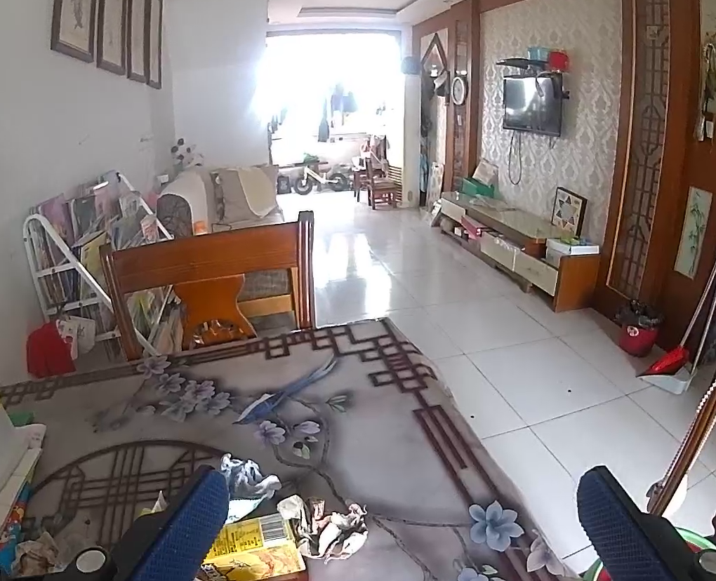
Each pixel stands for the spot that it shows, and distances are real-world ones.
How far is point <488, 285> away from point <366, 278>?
approximately 0.88 metres
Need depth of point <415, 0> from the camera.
approximately 3.92 metres
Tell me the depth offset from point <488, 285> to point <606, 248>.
approximately -0.52 metres
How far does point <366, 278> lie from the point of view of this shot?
approximately 3.15 metres
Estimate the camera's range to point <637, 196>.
approximately 2.11 metres
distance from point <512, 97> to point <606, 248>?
approximately 1.58 metres
